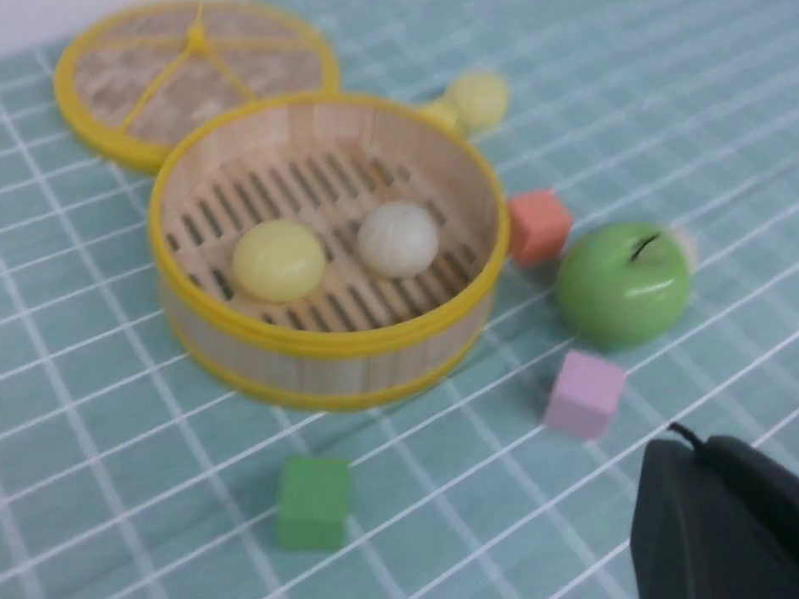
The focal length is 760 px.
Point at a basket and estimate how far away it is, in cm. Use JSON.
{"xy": [326, 342], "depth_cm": 39.2}
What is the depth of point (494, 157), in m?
0.640
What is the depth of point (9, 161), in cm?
55.6
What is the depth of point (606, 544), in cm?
40.5
